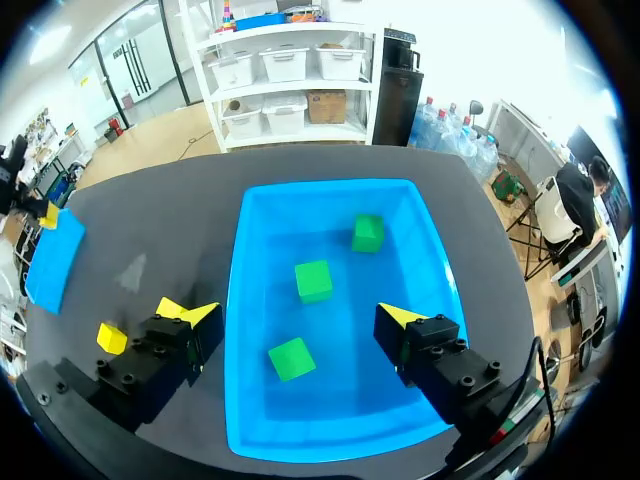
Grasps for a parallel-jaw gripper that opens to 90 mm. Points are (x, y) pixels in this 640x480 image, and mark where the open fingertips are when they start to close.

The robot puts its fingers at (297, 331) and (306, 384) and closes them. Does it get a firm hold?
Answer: Yes

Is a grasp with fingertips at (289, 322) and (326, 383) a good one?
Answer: Yes

